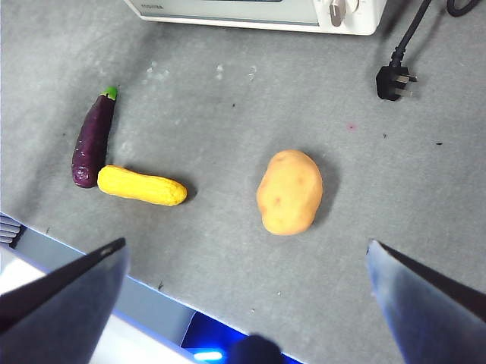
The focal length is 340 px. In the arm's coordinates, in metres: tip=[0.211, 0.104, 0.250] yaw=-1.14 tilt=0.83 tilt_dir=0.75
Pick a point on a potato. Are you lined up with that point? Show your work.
Potato: at (288, 192)
Going straight down, the gripper lands at: (324, 298)
Gap right in the image ≈ -0.020 m
Gap up in the image ≈ 0.094 m
Image right, in the arm's axes = (cos(yaw), sin(yaw)) = (cos(-1.14), sin(-1.14)) = (0.418, -0.909)
Image up, in the arm's axes = (-sin(yaw), cos(yaw)) = (0.909, 0.418)
Move = gap right × image right + gap up × image up = -0.020 × (0.418, -0.909) + 0.094 × (0.909, 0.418) = (0.077, 0.057) m
New position = tip + move = (0.211, 0.104) + (0.077, 0.057) = (0.288, 0.161) m
Distance to move = √(0.077² + 0.057²) = 0.096 m
Lined up (within 0.02 m)? 0.096 ≥ 0.02, so no
